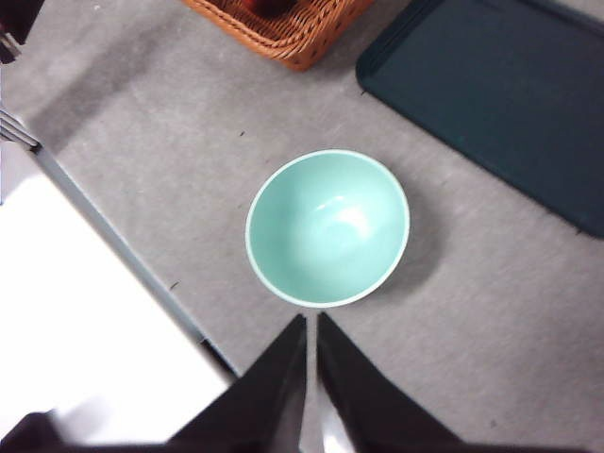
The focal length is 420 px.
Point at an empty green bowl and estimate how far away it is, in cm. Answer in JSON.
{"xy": [327, 227], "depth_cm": 35.9}
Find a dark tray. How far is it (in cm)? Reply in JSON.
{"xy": [500, 94], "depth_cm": 36.4}
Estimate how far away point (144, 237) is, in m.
0.403
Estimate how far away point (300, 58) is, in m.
0.393
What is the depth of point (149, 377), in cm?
35.5
